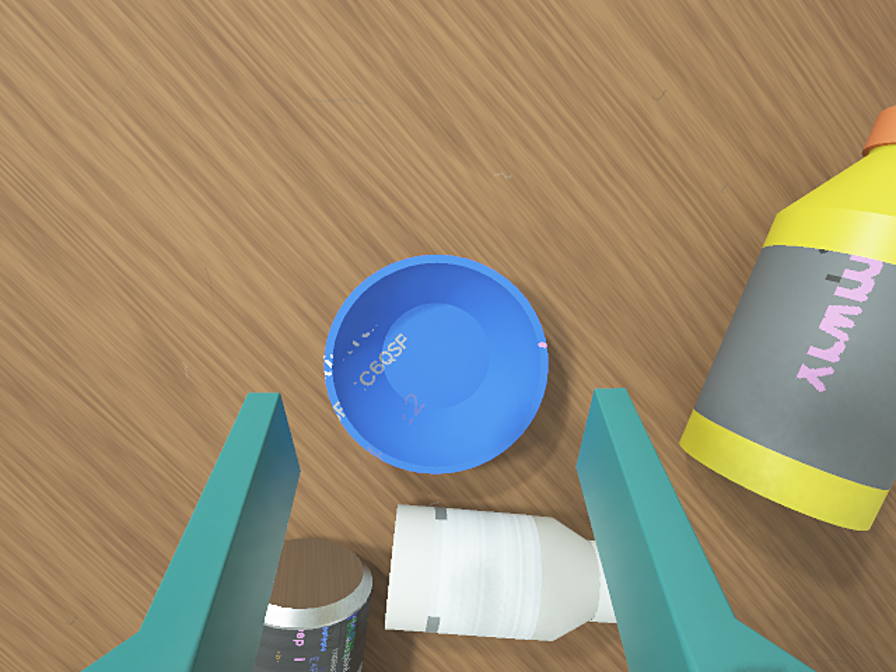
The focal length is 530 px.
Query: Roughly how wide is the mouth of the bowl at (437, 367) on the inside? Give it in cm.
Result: 8
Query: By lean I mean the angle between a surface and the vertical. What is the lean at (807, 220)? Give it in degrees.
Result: 13
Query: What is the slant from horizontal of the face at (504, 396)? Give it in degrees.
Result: 49
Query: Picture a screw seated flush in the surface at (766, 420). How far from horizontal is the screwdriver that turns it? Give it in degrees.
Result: 39
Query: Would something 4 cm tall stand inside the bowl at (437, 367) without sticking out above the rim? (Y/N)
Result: N
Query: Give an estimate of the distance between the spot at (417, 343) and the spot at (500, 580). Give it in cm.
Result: 9
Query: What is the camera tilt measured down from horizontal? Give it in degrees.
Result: 80
